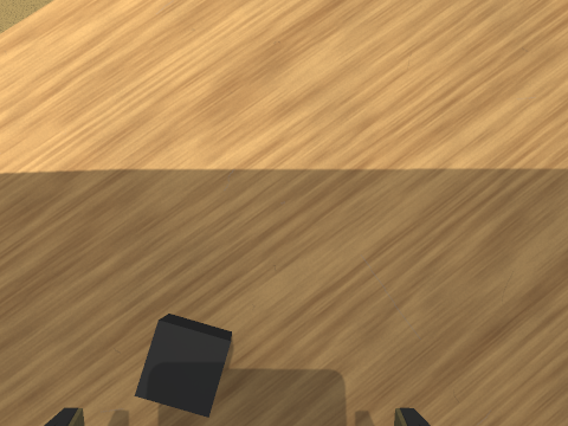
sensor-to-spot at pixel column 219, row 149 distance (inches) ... 8.0
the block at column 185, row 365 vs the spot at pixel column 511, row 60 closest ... block at column 185, row 365
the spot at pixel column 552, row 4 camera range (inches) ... 8.9
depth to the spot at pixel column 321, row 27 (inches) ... 8.4
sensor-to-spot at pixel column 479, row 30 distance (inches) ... 8.7
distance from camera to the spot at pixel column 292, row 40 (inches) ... 8.4
